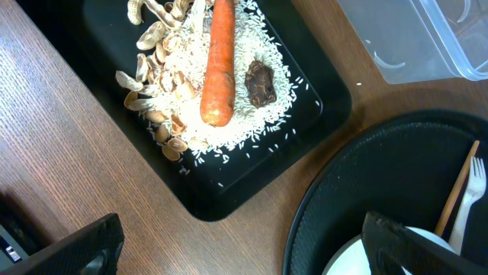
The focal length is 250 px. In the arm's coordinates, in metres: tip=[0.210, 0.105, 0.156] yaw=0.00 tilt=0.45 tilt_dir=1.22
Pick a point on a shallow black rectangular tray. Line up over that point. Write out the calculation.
Shallow black rectangular tray: at (252, 175)
Where the gripper would land: (218, 165)
Gap right in the picture ≈ 0.036 m
Gap up in the picture ≈ -0.011 m
Picture right, in the arm's axes = (cos(yaw), sin(yaw)) = (cos(0.00), sin(0.00)) = (1.000, 0.000)
Picture up, in the arm's axes = (-sin(yaw), cos(yaw)) = (0.000, 1.000)
Move = gap right · picture right + gap up · picture up = 0.036 · (1.000, 0.000) + (-0.011) · (0.000, 1.000) = (0.036, -0.011) m
Target = tip + move = (0.210, 0.105) + (0.036, -0.011) = (0.246, 0.094) m
Length of the move = √(0.036² + (-0.011)²) = 0.038 m
Lined up before the move (within 0.02 m)? 0.038 ≥ 0.02, so no
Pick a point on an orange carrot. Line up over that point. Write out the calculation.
Orange carrot: at (219, 61)
Where the gripper would land: (218, 165)
Gap right in the picture ≈ -0.001 m
Gap up in the picture ≈ 0.100 m
Picture right, in the arm's axes = (cos(yaw), sin(yaw)) = (cos(0.00), sin(0.00)) = (1.000, 0.000)
Picture up, in the arm's axes = (-sin(yaw), cos(yaw)) = (0.000, 1.000)
Move = gap right · picture right + gap up · picture up = -0.001 · (1.000, 0.000) + 0.100 · (0.000, 1.000) = (-0.001, 0.100) m
Target = tip + move = (0.210, 0.105) + (-0.001, 0.100) = (0.209, 0.205) m
Length of the move = √((-0.001)² + 0.100²) = 0.100 m
Lined up before the move (within 0.02 m)? 0.100 ≥ 0.02, so no
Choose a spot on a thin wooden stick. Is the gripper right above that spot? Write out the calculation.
Thin wooden stick: at (451, 198)
Where the gripper would land: (218, 165)
Gap right in the picture ≈ 0.293 m
Gap up in the picture ≈ -0.048 m
Picture right, in the arm's axes = (cos(yaw), sin(yaw)) = (cos(0.00), sin(0.00)) = (1.000, 0.000)
Picture up, in the arm's axes = (-sin(yaw), cos(yaw)) = (0.000, 1.000)
Move = gap right · picture right + gap up · picture up = 0.293 · (1.000, 0.000) + (-0.048) · (0.000, 1.000) = (0.293, -0.048) m
Target = tip + move = (0.210, 0.105) + (0.293, -0.048) = (0.503, 0.057) m
Length of the move = √(0.293² + (-0.048)²) = 0.297 m
Lined up (within 0.02 m)? 0.297 ≥ 0.02, so no
